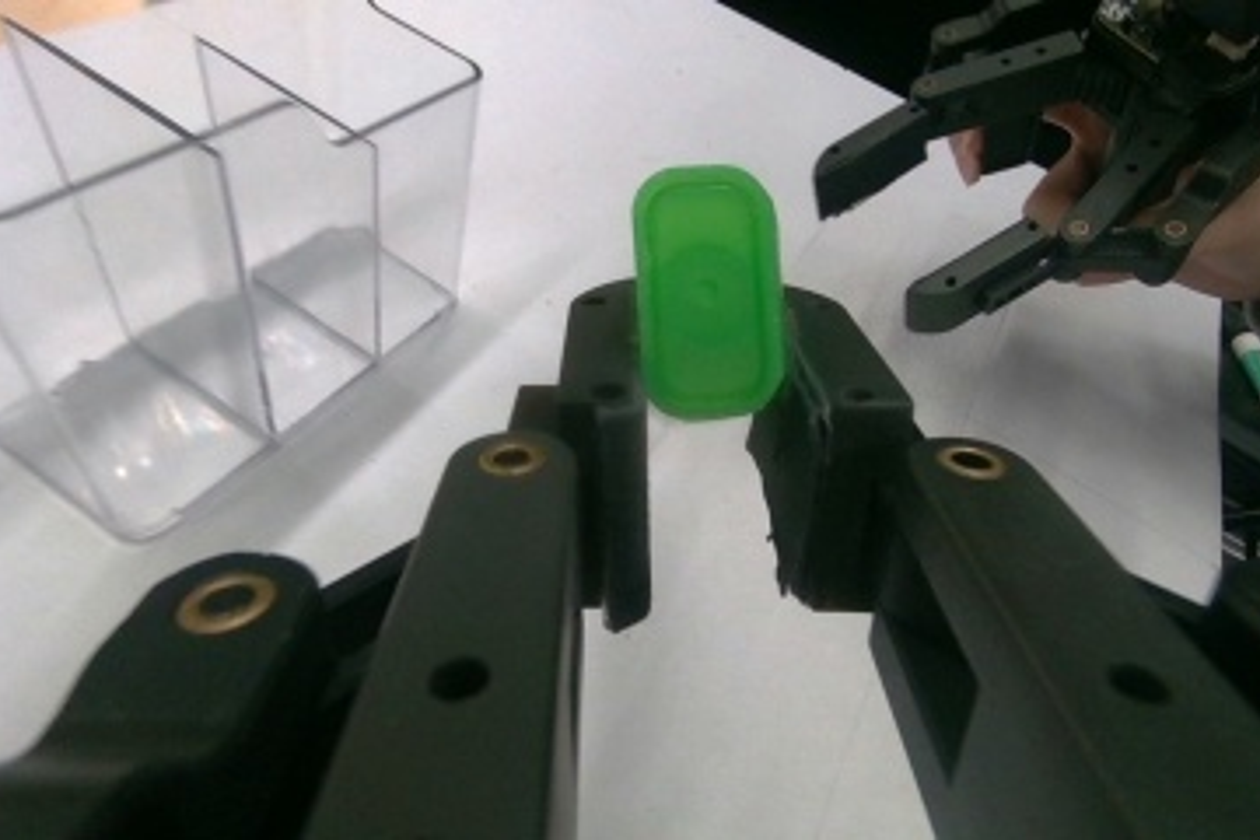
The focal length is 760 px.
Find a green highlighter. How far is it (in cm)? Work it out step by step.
Pixel: (712, 316)
Opposite edges: (699, 170), (718, 414)
Size in pixels = sqrt((718 - 699)^2 + (414 - 170)^2) = 245 px
True size ≈ 2.9 cm
Distance = focal length * true size / size in pixels = 760 * 2.9 / 245 = 9.0 cm
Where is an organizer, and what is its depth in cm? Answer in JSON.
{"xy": [187, 162], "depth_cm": 13.6}
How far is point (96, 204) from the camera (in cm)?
12.5
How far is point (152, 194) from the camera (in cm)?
13.4
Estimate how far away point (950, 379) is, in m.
0.315
